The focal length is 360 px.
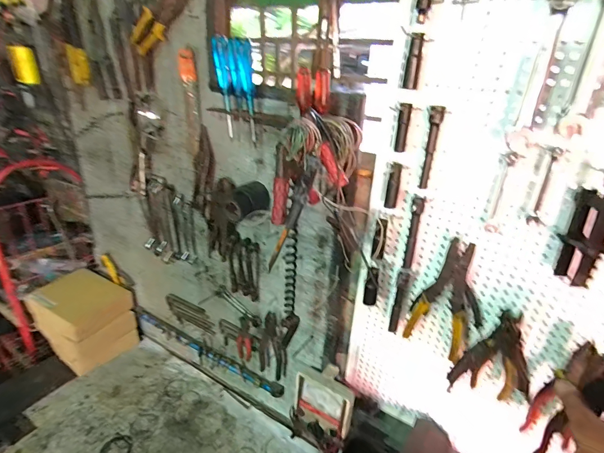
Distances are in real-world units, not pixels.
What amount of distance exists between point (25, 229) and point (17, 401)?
56.8 centimetres

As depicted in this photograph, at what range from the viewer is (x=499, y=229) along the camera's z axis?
1.874 feet

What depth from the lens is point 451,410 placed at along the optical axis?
2.470 ft

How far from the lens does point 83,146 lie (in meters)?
1.152

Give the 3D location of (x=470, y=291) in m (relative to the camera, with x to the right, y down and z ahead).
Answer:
(0.289, 0.112, 0.616)

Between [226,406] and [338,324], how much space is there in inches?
21.34

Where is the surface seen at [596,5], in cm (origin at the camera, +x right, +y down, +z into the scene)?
(34.8, -26.1, 42.5)

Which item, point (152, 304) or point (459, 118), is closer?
point (459, 118)

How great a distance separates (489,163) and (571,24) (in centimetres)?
19.1

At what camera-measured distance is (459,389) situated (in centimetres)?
72.3

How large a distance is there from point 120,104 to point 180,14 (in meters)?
0.378

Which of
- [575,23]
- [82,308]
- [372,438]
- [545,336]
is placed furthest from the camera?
[82,308]

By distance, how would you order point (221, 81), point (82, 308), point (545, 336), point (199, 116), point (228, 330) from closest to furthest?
point (545, 336) < point (221, 81) < point (199, 116) < point (228, 330) < point (82, 308)

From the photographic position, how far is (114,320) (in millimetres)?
1275

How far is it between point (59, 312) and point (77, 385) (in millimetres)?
252

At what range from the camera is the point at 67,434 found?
102.7cm

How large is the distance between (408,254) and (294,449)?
2.397ft

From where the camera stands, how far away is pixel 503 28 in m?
0.482

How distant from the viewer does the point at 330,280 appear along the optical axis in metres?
0.792

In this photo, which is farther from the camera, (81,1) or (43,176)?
(43,176)

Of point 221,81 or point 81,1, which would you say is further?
point 81,1

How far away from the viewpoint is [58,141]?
1300mm

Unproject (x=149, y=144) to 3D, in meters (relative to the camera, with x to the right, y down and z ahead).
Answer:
(-0.394, -0.213, 0.926)
